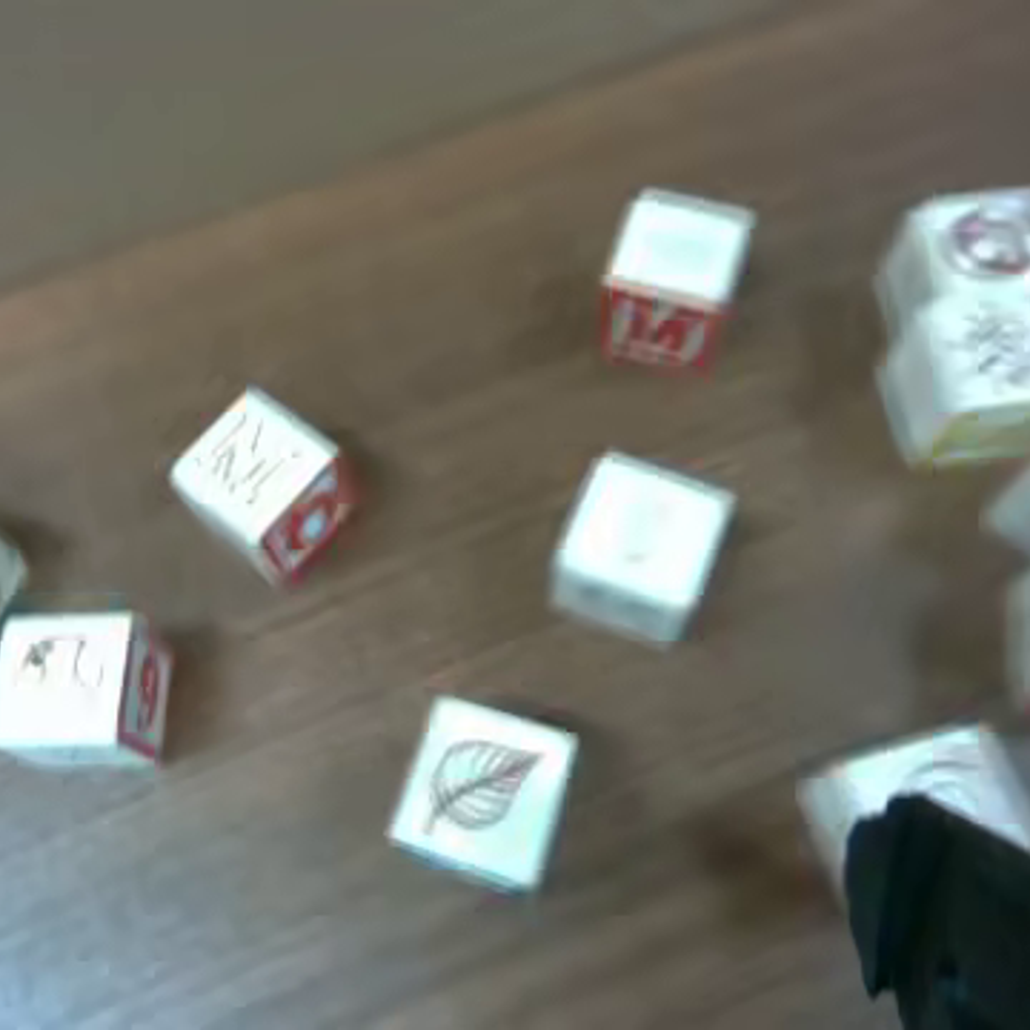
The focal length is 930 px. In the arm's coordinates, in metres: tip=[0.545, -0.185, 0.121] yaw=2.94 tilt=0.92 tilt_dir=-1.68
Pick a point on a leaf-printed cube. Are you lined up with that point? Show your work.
Leaf-printed cube: pixel (482, 793)
Spot straight below the gripper: (490, 917)
Gap right in the picture ~ 0.001 m
Gap up in the picture ~ 0.022 m
Picture right, in the arm's axes = (cos(yaw), sin(yaw)) = (cos(2.94), sin(2.94)) = (-0.980, 0.200)
Picture up, in the arm's axes = (-sin(yaw), cos(yaw)) = (-0.200, -0.980)
Move = gap right * picture right + gap up * picture up = 0.001 * (-0.980, 0.200) + 0.022 * (-0.200, -0.980) = (-0.005, -0.021) m
New position = tip + move = (0.545, -0.185) + (-0.005, -0.021) = (0.540, -0.206) m
Distance to move = sqrt((-0.005)**2 + (-0.021)**2) = 0.022 m
Lined up (within 0.02 m)? 0.022 >= 0.02, so no
